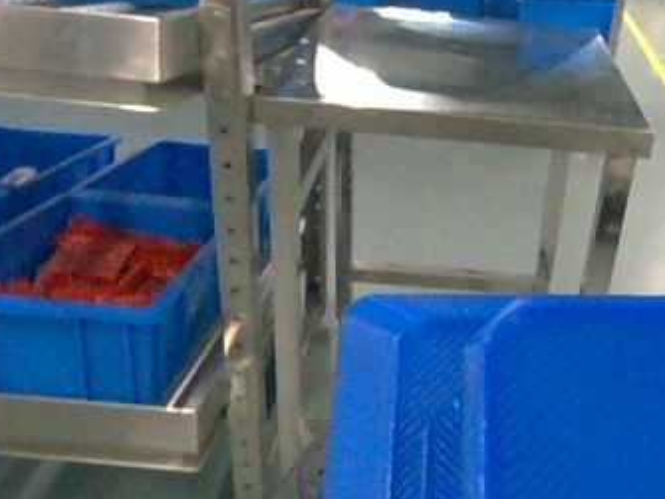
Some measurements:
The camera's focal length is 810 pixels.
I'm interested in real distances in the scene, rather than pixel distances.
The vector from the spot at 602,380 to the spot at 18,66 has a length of 0.981 m.
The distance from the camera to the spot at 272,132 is 1.123 m.
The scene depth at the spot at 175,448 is 1.204 m.
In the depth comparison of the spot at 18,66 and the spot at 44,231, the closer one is the spot at 18,66.
